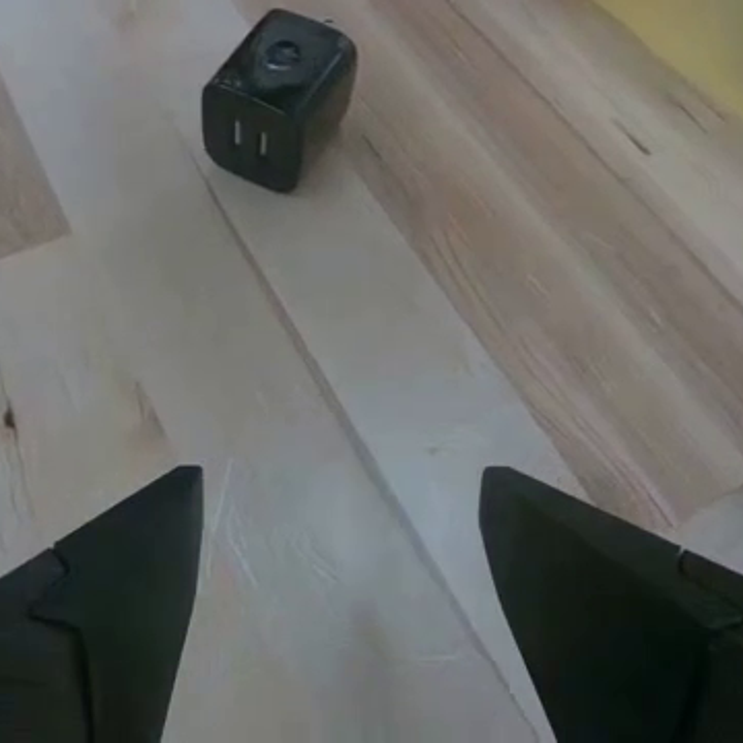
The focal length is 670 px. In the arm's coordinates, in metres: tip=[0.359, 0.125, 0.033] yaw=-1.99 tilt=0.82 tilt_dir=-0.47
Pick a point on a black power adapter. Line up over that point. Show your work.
Black power adapter: at (275, 95)
Where the gripper would land: (315, 554)
Offset right in the image ≈ -0.011 m
Offset up in the image ≈ 0.116 m
Image right, in the arm's axes = (cos(yaw), sin(yaw)) = (cos(-1.99), sin(-1.99)) = (-0.407, -0.913)
Image up, in the arm's axes = (-sin(yaw), cos(yaw)) = (0.913, -0.407)
Move = offset right · image right + offset up · image up = -0.011 · (-0.407, -0.913) + 0.116 · (0.913, -0.407) = (0.110, -0.037) m
Target = tip + move = (0.359, 0.125) + (0.110, -0.037) = (0.469, 0.088) m
Length of the move = √(0.110² + (-0.037)²) = 0.116 m
Lined up to begin with (within 0.02 m)? 0.116 ≥ 0.02, so no
